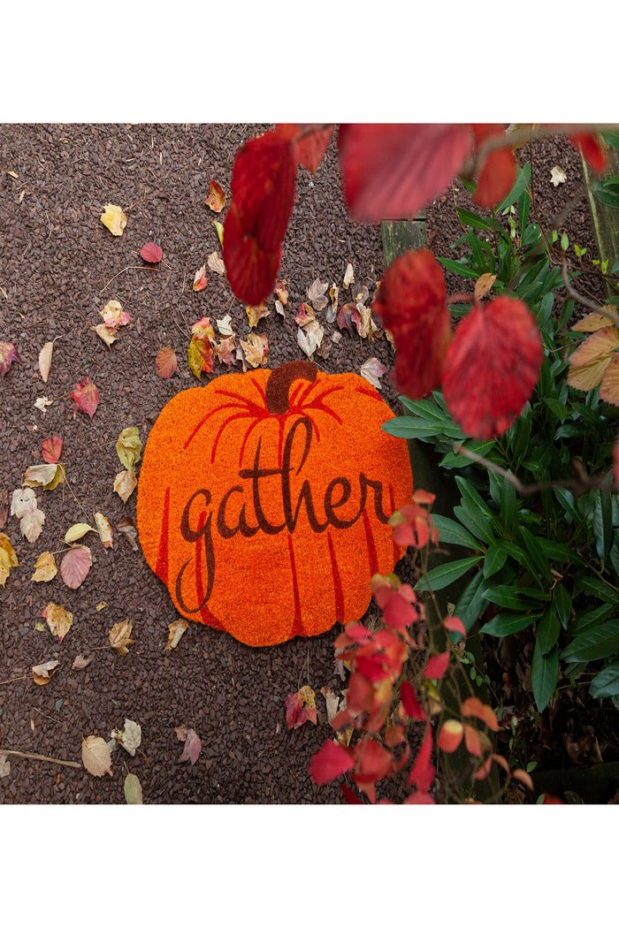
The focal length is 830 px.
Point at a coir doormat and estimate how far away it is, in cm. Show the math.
Pixel: (271, 500)
Opposite edges: (202, 619), (346, 375)
Apparent size = √((346 − 202)² + (619 − 375)²) = 283 px
Actual size ≈ 65.4 cm
Distance from the camera = focal length × actual size ÷ apparent size = 830 × 65.4 ÷ 283 = 191.8 cm
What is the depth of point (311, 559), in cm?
186.4
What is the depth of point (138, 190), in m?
2.104
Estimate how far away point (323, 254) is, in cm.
208.8
